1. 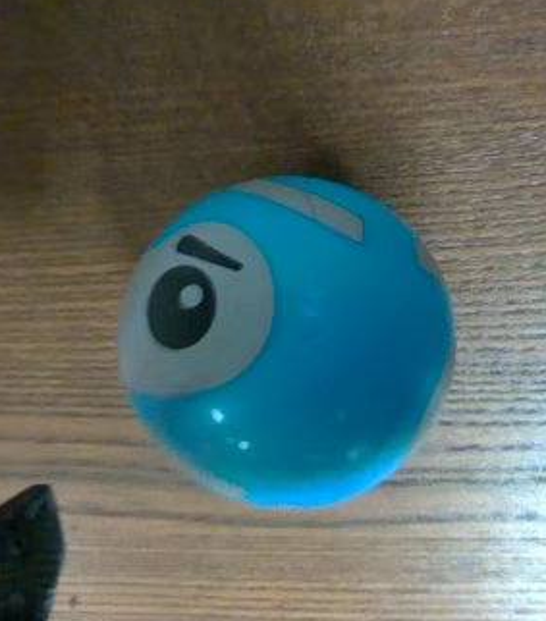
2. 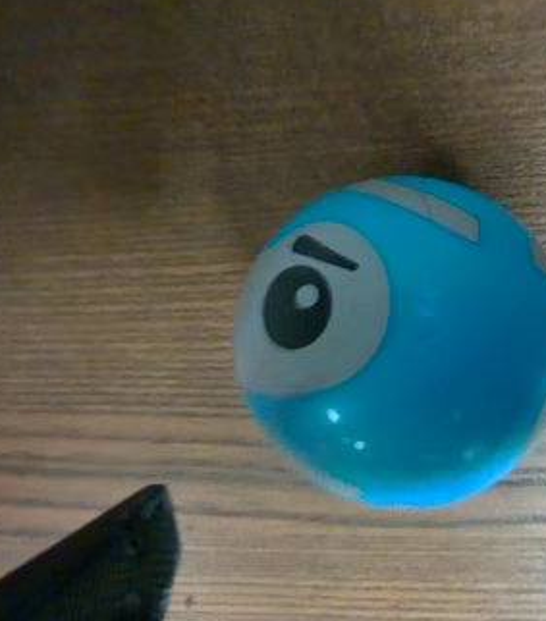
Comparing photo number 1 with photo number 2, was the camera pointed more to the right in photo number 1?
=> Yes
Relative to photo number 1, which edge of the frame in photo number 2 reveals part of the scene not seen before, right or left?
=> Left
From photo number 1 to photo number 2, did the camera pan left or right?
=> Left
